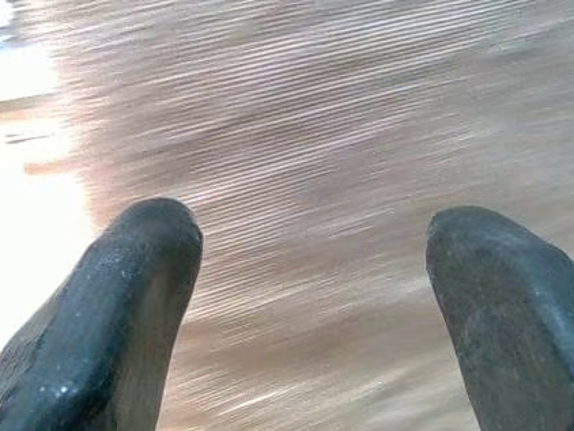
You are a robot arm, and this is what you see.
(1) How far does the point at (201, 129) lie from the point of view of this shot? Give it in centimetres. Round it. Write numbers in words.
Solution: fourteen centimetres
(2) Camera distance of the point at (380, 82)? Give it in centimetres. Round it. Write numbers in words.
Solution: fifteen centimetres
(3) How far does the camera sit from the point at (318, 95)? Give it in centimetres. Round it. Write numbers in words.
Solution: fifteen centimetres
